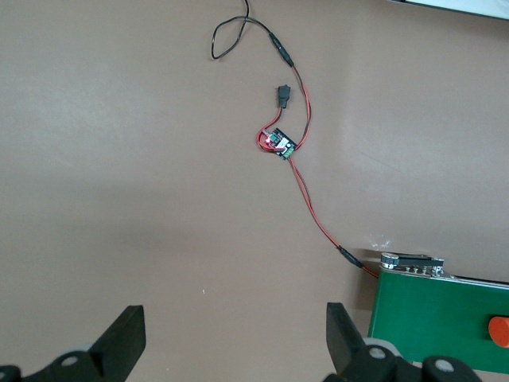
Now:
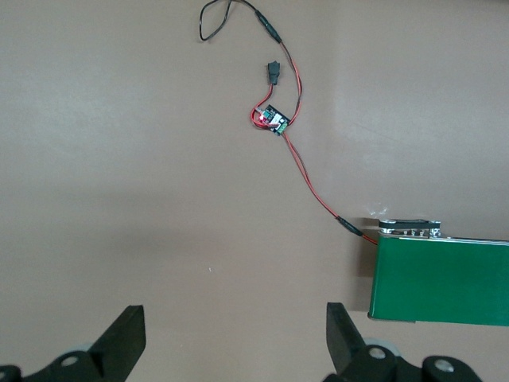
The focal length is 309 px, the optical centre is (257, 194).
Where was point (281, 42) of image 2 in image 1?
[293, 66]
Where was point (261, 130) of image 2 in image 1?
[266, 152]
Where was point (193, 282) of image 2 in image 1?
[186, 304]
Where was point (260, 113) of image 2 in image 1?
[267, 136]
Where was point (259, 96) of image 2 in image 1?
[267, 119]
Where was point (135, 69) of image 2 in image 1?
[143, 82]
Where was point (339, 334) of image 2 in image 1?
on the gripper
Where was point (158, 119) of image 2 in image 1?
[162, 134]
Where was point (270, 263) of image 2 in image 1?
[267, 289]
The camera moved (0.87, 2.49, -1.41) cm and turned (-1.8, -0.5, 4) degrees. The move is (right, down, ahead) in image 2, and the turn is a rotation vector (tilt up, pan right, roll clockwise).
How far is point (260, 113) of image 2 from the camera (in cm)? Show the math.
Match in image 1: (267, 136)
Lens distortion: small
Corrected for the turn = (267, 136) rotated by (1.8, 0.5, -4) degrees = (265, 125)
Disparity in y = 125 - 113 = 12 px
Pixels from centre = 125 - 194 = -69 px
Depth = (focal length × move down - pixels from centre × move ahead) / disparity = (309 × 2.49 - (-69) × (-1.41)) / 12 = (769.41 - 97.29) / 12 = 672.12 / 12 = 56.0 cm
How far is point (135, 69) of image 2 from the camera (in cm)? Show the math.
Match in image 1: (143, 82)
Lens distortion: small
Corrected for the turn = (143, 82) rotated by (1.8, 0.5, -4) degrees = (137, 80)
Disparity in y = 80 - 69 = 11 px
Pixels from centre = 80 - 194 = -114 px
Depth = (focal length × move down - pixels from centre × move ahead) / disparity = (309 × 2.49 - (-114) × (-1.41)) / 11 = (769.41 - 160.74) / 11 = 608.67 / 11 = 55.3 cm
